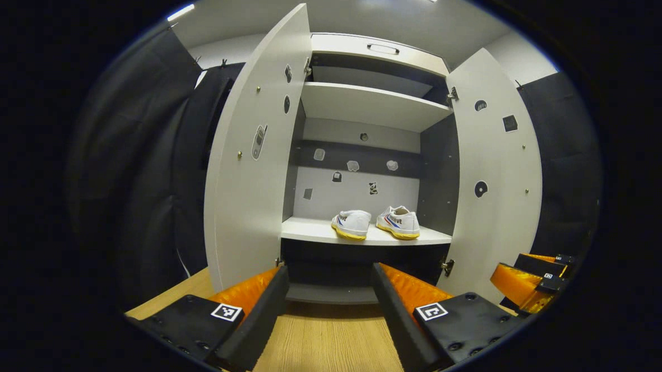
> Looking at this photo, what's the depth of pixel (452, 232)? Reply in plain English.
Roughly 16.9 inches from the viewpoint.
> Pick the nearer of pixel (374, 136) and pixel (460, 164). Reply in plain English.
The closer one is pixel (460, 164).
> Report the point-to-point distance between pixel (210, 161) and pixel (414, 183). Reply in plain English.
Around 28.7 inches, point to point.
> Okay, pixel (451, 172) versus pixel (414, 183): which one's closer to the camera? Reply in plain English.
Pixel (451, 172) is nearer.
> Would you say pixel (420, 153) sits under 49 inches away from the camera? True or false?
true
> Judge whether pixel (210, 161) lies more than 8 inches away from the camera. True or false?
false
> what is distance between pixel (451, 172) and pixel (452, 232)
Reply in plain English.
Around 8.3 inches, point to point.
